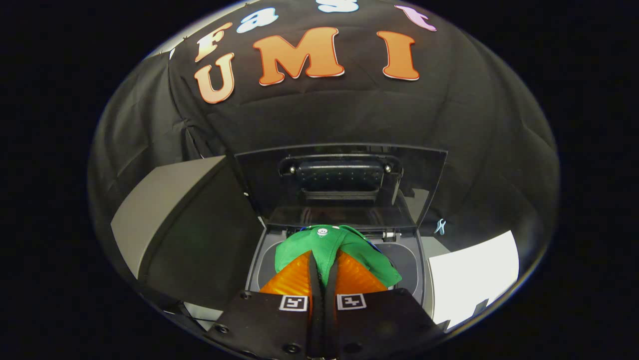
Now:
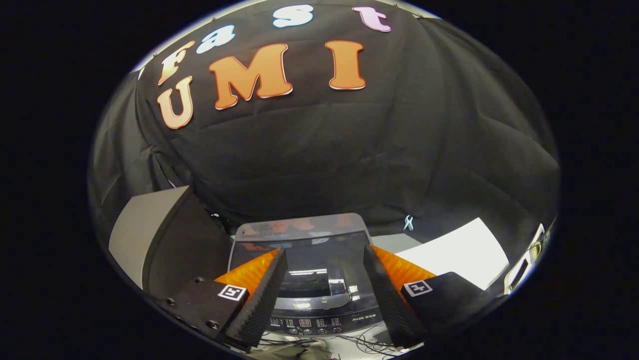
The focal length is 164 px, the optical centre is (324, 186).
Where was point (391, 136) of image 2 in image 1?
[440, 133]
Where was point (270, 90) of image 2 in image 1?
[320, 70]
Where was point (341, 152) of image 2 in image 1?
[389, 143]
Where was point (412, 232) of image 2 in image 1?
[442, 237]
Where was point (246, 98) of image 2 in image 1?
[294, 76]
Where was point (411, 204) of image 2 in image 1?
[447, 207]
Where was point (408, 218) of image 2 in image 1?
[441, 221]
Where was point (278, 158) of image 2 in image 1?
[322, 141]
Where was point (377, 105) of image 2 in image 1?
[429, 99]
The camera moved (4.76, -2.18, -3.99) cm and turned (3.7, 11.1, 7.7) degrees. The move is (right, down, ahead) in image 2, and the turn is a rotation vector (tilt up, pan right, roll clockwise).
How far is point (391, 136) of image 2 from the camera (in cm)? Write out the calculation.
Same point in image 1: (440, 133)
Lens distortion: too large to triangulate
Depth by eye ≈ 77.3 cm
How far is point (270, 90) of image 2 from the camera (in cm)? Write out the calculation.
Same point in image 1: (320, 70)
Lens distortion: too large to triangulate
Depth by eye ≈ 56.8 cm
